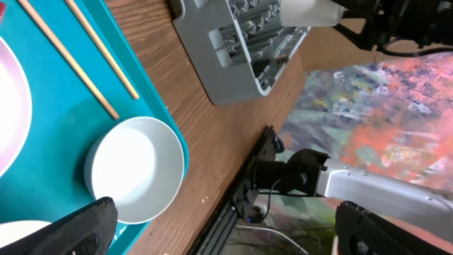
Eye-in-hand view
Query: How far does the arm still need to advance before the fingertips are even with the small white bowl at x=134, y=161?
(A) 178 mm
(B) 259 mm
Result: A
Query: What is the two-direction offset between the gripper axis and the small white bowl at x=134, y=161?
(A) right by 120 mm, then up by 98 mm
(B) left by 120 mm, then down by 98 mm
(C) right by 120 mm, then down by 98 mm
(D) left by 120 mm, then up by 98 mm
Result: B
